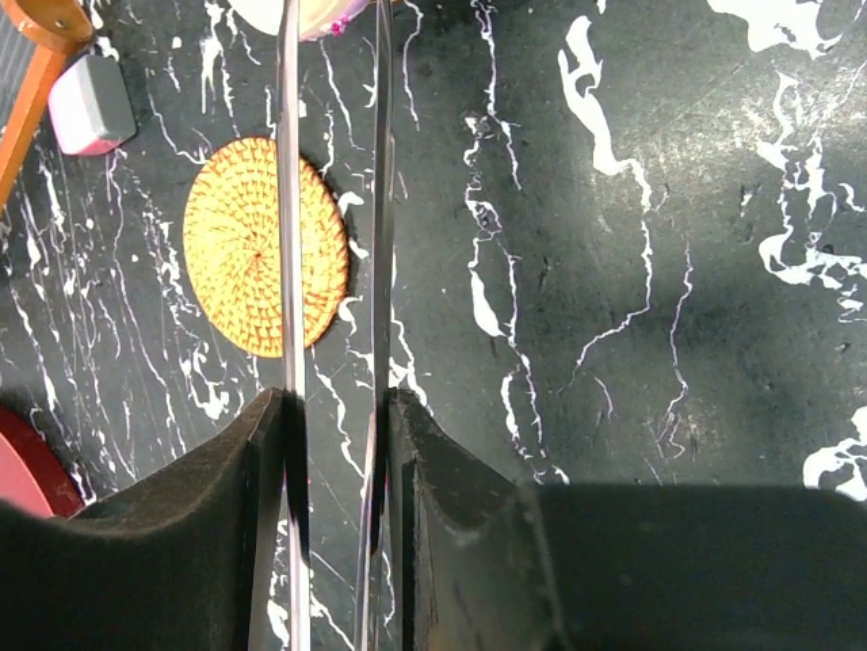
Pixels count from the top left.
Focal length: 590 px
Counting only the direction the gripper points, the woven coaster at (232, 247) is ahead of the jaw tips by 14.3 cm.
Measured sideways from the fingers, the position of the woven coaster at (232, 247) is 5.9 cm to the left.
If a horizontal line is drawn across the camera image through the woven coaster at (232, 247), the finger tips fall below it.
